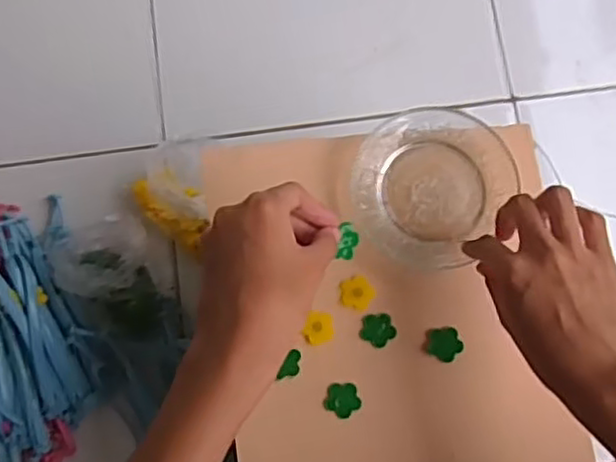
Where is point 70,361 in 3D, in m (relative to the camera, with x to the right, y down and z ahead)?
(-0.232, 0.127, 0.657)

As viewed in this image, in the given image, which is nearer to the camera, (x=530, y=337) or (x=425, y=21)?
(x=530, y=337)

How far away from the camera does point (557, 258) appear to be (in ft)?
1.261

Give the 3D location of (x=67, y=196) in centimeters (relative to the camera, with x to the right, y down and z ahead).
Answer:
(-26.2, -3.8, 73.2)

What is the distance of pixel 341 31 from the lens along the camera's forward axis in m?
0.795

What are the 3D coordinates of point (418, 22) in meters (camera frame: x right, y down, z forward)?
(0.126, -0.238, 0.777)

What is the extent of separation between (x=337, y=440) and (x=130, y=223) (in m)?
0.337

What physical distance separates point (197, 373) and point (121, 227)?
0.400 m

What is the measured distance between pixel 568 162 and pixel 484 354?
0.373 m

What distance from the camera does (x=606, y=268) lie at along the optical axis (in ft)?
1.289

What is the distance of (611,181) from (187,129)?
0.473 m

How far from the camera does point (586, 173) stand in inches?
29.70

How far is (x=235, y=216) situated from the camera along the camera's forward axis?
1.150 ft

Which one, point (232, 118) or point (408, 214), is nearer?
point (408, 214)

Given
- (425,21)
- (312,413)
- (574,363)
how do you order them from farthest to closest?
(425,21), (312,413), (574,363)

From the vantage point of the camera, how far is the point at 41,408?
0.648 meters

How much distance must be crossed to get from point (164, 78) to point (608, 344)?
0.576m

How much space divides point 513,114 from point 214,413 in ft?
1.894

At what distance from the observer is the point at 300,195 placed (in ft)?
1.283

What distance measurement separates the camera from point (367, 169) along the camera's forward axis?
0.481m

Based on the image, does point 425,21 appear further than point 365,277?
Yes

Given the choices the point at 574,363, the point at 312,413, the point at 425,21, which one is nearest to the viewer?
the point at 574,363

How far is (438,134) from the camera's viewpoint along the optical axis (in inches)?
19.32
